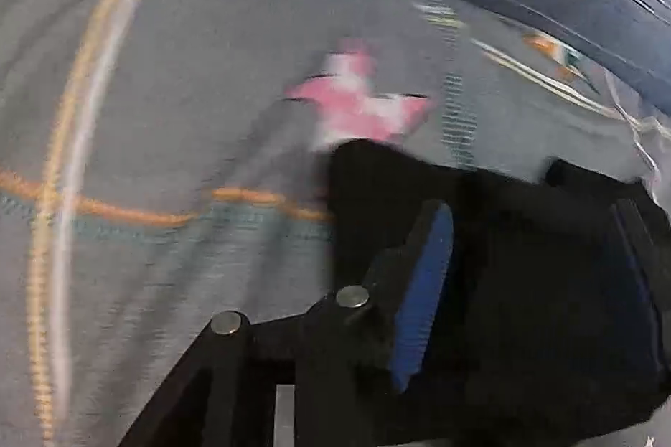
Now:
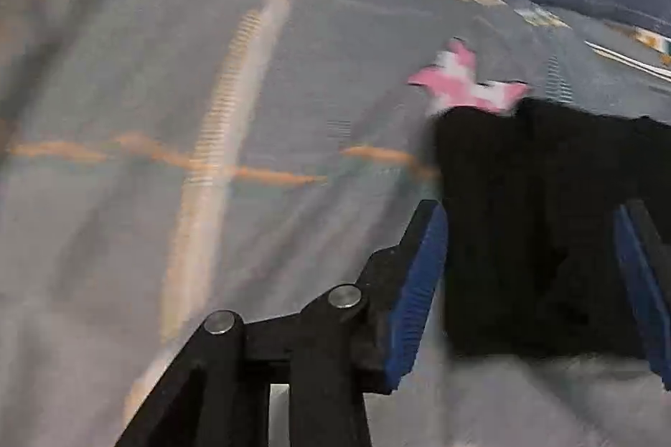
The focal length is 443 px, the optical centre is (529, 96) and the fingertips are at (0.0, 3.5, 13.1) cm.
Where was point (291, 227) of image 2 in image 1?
[159, 289]
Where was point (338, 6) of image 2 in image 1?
out of view
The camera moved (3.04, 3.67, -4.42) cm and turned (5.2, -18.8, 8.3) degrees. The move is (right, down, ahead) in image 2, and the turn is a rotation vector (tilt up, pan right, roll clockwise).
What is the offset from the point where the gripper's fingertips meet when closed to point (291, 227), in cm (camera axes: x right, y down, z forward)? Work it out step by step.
Same point in image 1: (159, 289)
Lens distortion: too large to triangulate
Depth by eye ~ 17.6 cm
Right of the camera ~ -11.0 cm
Down from the camera ~ 6.0 cm
From the fingertips = (right, down, depth) - fingertips = (-11.0, 6.0, 17.6) - (0.0, 3.5, 13.1) = (-11.0, 2.5, 4.5) cm
Would closing now pinch that exact spot? no
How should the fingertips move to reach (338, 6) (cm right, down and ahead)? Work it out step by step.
Same point in image 1: out of view, so can't triangulate
Depth by eye ~ 29.6 cm
Right of the camera ~ -13.9 cm
Down from the camera ~ -6.5 cm
From the fingertips = (right, down, depth) - fingertips = (-13.9, -6.5, 29.6) - (0.0, 3.5, 13.1) = (-13.9, -10.0, 16.5) cm
Would closing now pinch that exact spot? no
